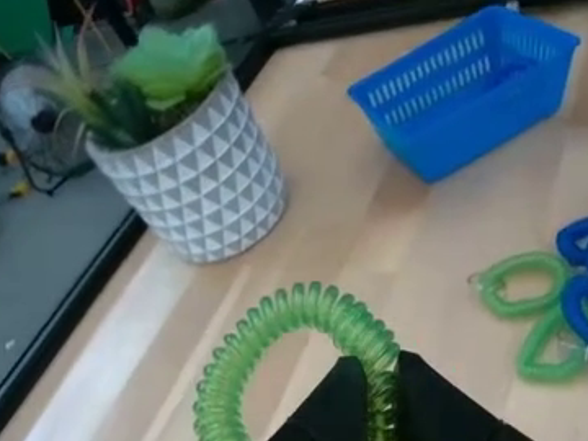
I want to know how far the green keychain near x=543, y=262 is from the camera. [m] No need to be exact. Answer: It's 0.34 m away.
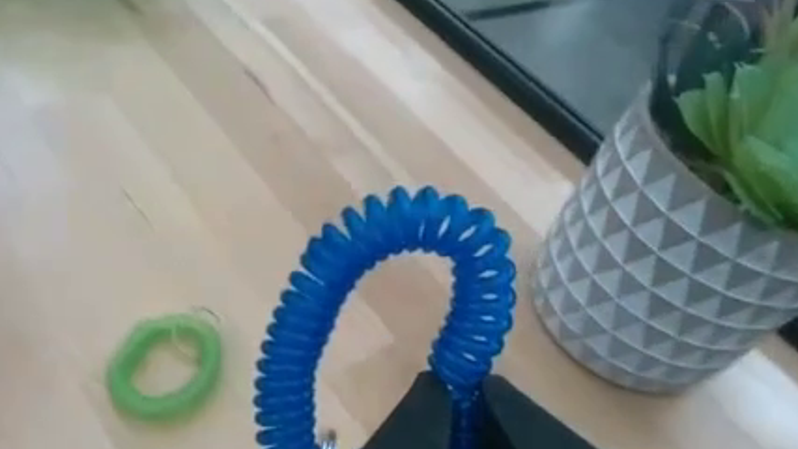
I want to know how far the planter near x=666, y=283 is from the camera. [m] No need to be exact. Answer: It's 0.28 m away.
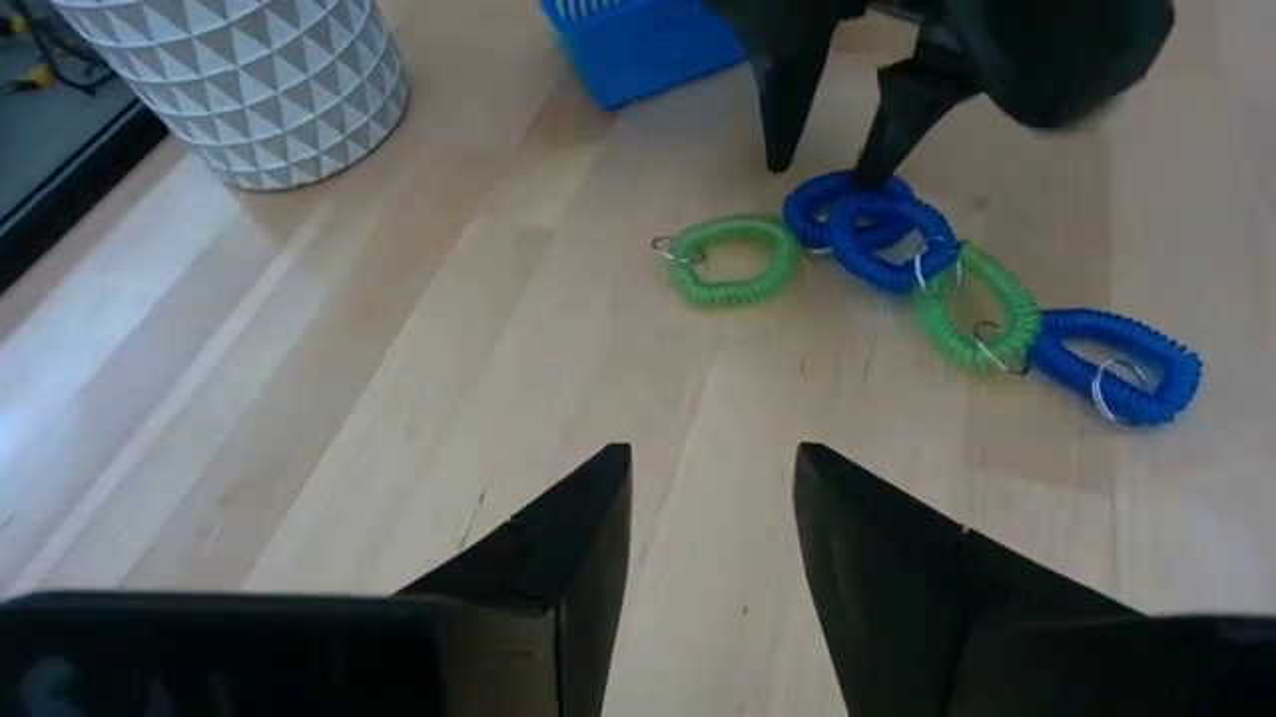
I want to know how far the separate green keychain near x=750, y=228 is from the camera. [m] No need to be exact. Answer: It's 0.29 m away.
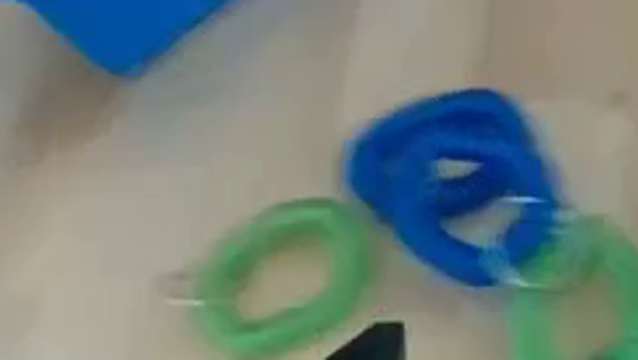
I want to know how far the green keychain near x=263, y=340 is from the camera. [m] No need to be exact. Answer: It's 0.24 m away.
